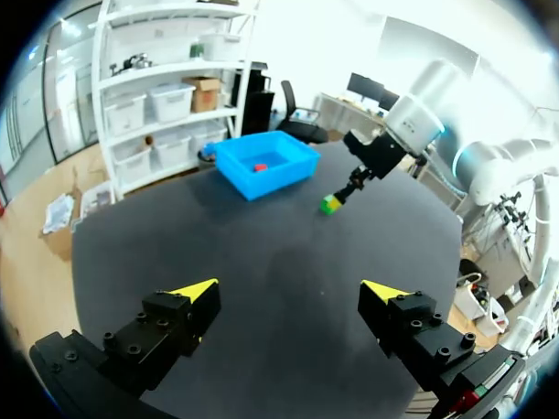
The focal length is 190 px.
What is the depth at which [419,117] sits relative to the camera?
223mm

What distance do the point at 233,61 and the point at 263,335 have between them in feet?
5.282

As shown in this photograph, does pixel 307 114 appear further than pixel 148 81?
Yes

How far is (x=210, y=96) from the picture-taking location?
1206mm

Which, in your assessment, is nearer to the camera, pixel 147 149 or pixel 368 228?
pixel 368 228

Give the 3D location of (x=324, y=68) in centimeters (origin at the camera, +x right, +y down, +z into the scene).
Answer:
(63.1, -209.7, 223.9)

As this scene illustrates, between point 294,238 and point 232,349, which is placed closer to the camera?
point 232,349

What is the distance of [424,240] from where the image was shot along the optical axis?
44.1 centimetres

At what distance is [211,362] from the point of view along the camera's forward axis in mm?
184

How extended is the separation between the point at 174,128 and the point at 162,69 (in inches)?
23.43

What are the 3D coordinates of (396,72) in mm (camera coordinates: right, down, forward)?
(1889, -2282, 2141)

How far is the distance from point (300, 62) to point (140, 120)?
206.3 centimetres

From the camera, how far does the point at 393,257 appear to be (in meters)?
0.374

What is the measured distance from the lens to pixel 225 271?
292 mm

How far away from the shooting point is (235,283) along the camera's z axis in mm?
281

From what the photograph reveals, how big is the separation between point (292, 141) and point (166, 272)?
466 mm

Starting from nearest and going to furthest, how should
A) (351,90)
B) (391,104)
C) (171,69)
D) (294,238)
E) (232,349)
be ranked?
(232,349), (294,238), (171,69), (391,104), (351,90)

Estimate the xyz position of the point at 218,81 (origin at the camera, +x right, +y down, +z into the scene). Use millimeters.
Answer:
(-462, -936, 1144)

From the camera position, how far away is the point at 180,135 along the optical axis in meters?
1.376

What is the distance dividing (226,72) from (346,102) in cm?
171.0

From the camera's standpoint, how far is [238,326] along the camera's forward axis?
232mm

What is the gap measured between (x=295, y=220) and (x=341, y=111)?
3.136 meters

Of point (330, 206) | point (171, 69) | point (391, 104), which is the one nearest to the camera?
point (330, 206)
